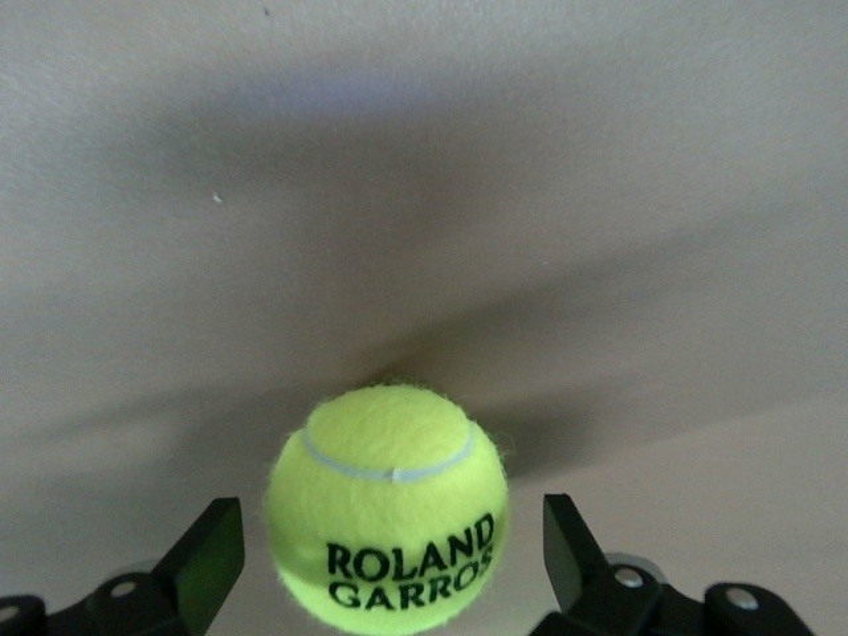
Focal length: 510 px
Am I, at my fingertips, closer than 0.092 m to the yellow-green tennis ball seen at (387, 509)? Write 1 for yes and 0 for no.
1
